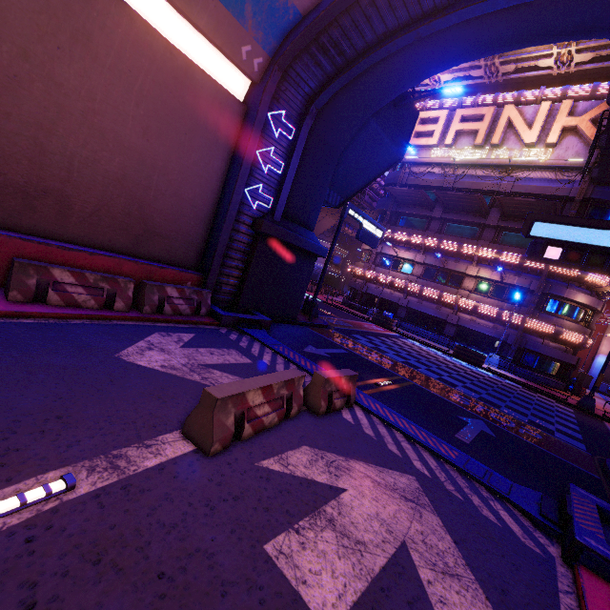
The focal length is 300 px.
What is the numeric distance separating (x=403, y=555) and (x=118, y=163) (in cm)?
1092

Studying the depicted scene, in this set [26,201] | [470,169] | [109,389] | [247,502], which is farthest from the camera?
[470,169]

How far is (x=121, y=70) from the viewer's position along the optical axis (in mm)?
8109

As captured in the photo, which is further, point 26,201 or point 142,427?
point 26,201

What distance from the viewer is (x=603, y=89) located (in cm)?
2297

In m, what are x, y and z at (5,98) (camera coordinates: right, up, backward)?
(-6.54, 4.50, -6.66)

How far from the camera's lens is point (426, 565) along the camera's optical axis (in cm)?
366

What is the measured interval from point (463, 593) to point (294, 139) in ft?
44.6

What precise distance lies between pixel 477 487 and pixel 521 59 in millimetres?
33423

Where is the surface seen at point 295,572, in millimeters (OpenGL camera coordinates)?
(-91, -2672, -3049)

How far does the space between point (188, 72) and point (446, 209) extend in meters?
26.8

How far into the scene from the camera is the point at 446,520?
458 centimetres

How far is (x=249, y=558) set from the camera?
119 inches

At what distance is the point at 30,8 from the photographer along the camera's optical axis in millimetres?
6520

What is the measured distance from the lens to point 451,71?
2841 centimetres

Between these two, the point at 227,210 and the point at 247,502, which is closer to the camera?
the point at 247,502

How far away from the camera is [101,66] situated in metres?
7.76

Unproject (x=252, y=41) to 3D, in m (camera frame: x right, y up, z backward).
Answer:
(-1.72, 8.55, -9.89)

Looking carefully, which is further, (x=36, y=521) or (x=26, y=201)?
(x=26, y=201)

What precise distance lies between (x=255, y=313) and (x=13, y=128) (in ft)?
28.2

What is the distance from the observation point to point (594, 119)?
74.2 ft

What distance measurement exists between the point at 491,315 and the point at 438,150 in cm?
1682

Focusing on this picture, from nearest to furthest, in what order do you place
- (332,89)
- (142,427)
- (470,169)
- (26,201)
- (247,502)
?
(247,502) < (142,427) < (26,201) < (332,89) < (470,169)
